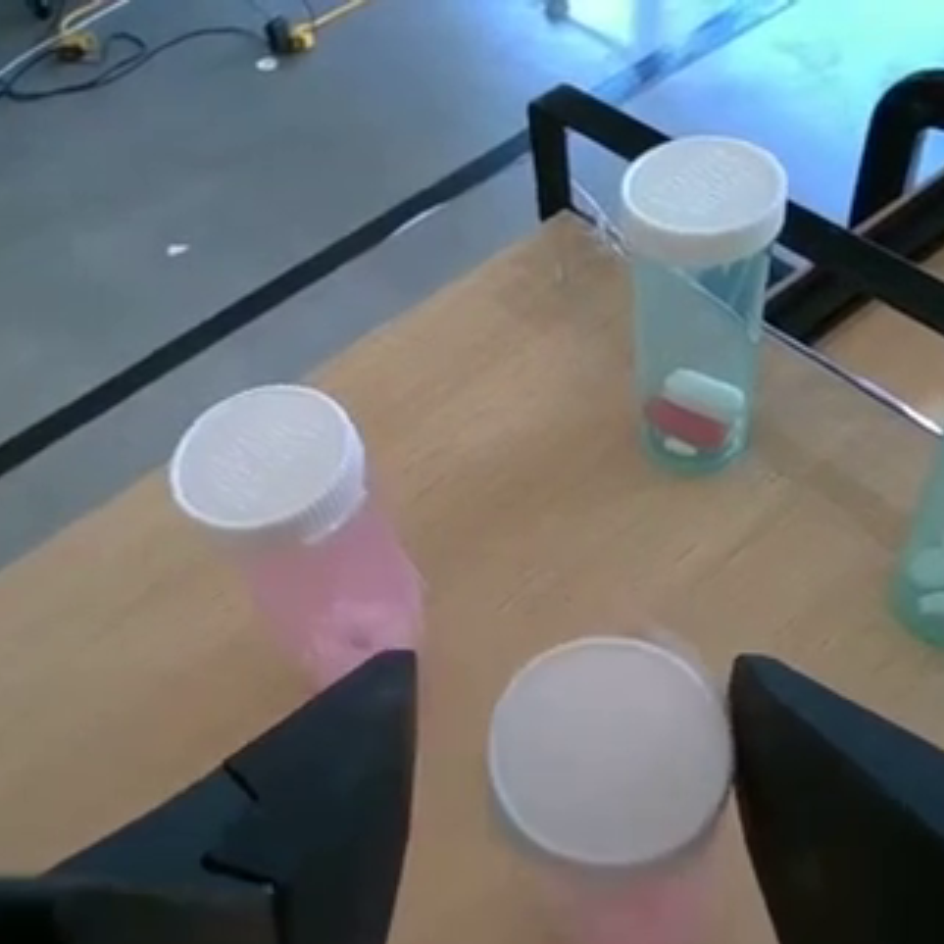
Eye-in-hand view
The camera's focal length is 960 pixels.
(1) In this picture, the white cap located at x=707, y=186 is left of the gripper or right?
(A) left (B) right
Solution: (B)
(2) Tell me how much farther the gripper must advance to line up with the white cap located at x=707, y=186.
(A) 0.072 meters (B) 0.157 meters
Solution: (A)
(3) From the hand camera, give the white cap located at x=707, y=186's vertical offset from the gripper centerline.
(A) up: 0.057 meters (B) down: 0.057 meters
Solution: (A)
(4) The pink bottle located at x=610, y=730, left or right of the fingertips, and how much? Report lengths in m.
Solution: Right: 0.003 meters
